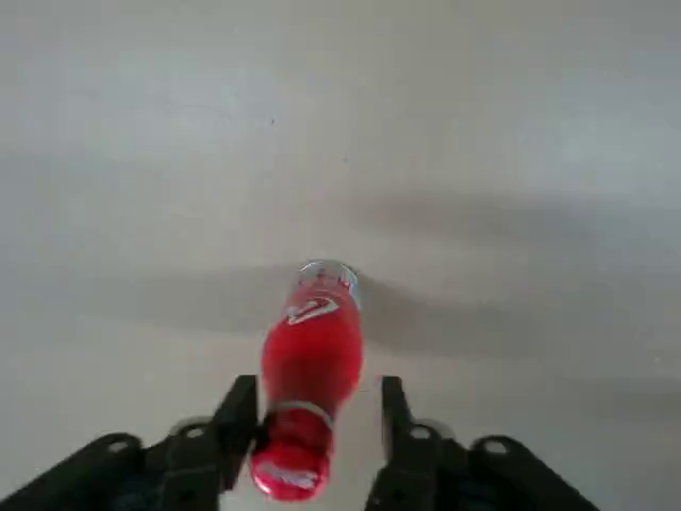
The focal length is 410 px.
Prompt: What's the camera's distance to point [641, 374]? Measure in centimetres. A rough figure will do.
Response: 32

Prompt: How far apart are point [90, 58] and point [392, 82] in real space, point to point? Measure in centimetres. A rough figure will do.
Response: 21

Prompt: Point [263, 484] to point [641, 374], how far? Measure in centimetres. A rough figure will do.
Response: 32

Prompt: Estimate the distance that separates point [599, 401] and point [150, 201]. Measure in centimetres. A rough figure will do.
Response: 38

